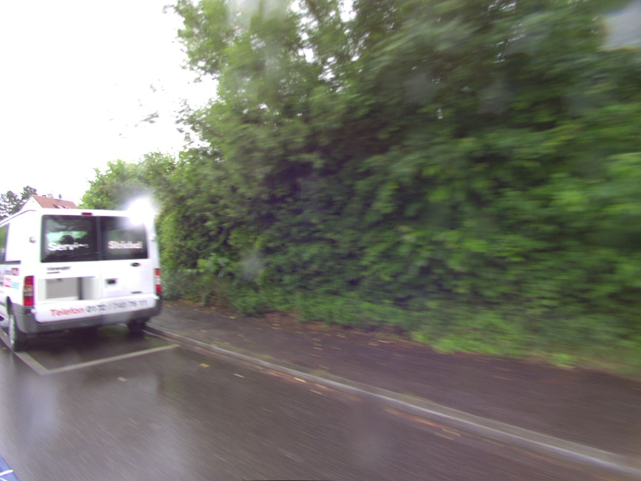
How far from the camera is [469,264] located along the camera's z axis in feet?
16.3

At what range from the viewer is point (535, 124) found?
520 cm

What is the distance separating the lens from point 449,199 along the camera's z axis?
5.68 meters

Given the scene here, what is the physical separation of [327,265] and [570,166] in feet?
11.5

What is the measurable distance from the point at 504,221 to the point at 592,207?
1012 mm

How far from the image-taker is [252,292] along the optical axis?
7237 mm

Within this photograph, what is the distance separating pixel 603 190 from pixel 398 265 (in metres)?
2.54

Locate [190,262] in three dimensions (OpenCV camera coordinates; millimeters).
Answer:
(-3085, 502, 9232)

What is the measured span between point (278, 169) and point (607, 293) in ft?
15.9

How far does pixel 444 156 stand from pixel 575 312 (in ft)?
7.44

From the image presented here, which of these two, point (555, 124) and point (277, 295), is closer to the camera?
point (555, 124)

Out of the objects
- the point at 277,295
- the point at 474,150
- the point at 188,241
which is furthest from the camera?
the point at 188,241

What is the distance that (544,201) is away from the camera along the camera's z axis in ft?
15.3

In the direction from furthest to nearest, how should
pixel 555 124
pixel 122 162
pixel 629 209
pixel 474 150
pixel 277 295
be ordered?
pixel 122 162 → pixel 277 295 → pixel 555 124 → pixel 474 150 → pixel 629 209

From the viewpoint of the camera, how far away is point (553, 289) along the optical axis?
469cm

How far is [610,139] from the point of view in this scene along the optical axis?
14.9 ft

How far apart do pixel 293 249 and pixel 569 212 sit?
13.4ft

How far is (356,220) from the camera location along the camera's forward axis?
641 cm

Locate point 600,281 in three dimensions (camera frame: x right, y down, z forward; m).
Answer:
(3.07, 0.44, 4.67)

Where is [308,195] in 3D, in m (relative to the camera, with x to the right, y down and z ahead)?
(-0.22, -0.76, 6.97)

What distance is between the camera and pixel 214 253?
8687mm

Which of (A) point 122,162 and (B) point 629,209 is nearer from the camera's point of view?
(B) point 629,209

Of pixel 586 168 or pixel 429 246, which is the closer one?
pixel 586 168
